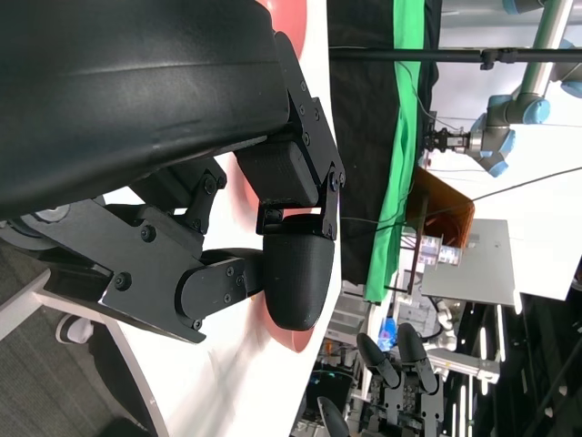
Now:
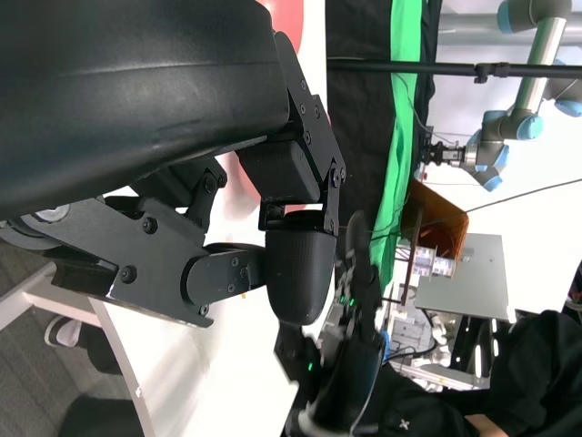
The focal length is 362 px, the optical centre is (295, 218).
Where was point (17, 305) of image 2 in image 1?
[27, 305]
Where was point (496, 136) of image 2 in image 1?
[501, 121]
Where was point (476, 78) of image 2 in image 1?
[482, 65]
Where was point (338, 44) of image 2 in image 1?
[341, 33]
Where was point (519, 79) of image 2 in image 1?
[526, 63]
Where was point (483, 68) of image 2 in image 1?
[489, 55]
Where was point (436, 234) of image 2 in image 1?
[442, 222]
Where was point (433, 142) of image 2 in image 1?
[437, 128]
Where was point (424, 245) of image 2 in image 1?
[429, 234]
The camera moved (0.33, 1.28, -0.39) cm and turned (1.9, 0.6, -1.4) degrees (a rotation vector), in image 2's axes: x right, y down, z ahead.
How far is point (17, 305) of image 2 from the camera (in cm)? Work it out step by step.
Same point in image 1: (27, 305)
Lens distortion: small
Without the rotation = (27, 305) rotated by (-1.9, -0.6, 1.4) degrees = (17, 312)
Disparity in y = 312 - 305 = 7 px, too small to triangulate
Estimated depth ~ 76.3 cm
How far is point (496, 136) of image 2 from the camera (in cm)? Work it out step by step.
Same point in image 1: (501, 121)
Lens distortion: small
Without the rotation = (501, 121) rotated by (-1.9, -0.6, 1.4) degrees = (497, 139)
Disparity in y = 139 - 136 = 3 px, too small to triangulate
Estimated depth ~ 119.2 cm
